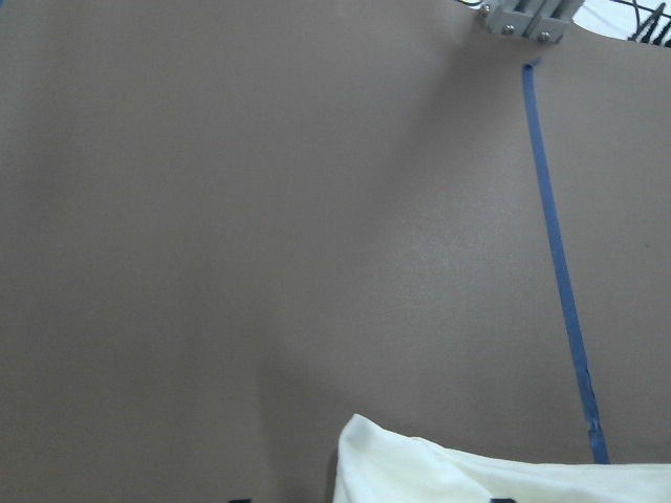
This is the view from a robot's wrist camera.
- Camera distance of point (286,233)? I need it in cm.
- About 30.3 centimetres
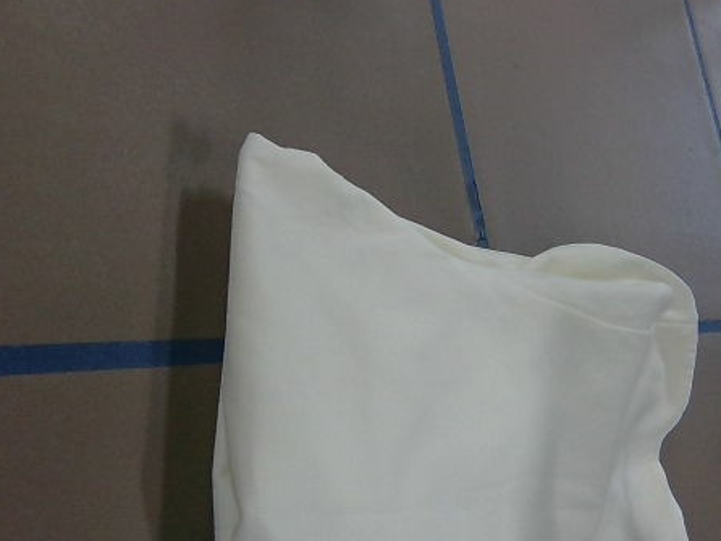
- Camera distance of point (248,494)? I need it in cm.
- About 27.6 centimetres
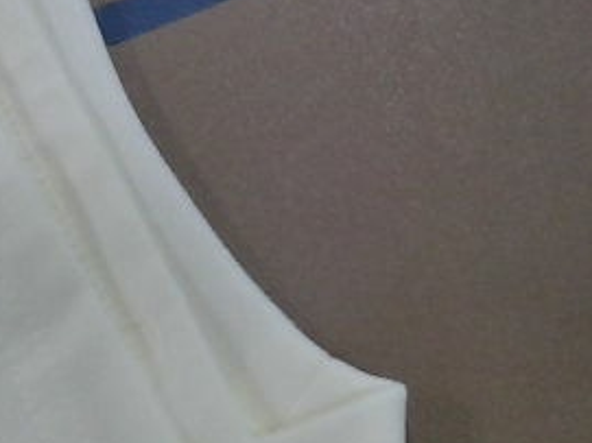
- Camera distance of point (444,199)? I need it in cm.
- About 18.7 centimetres
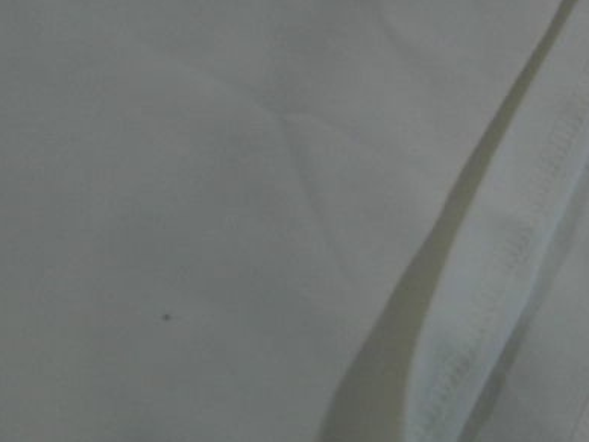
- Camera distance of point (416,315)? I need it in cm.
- About 18.7 centimetres
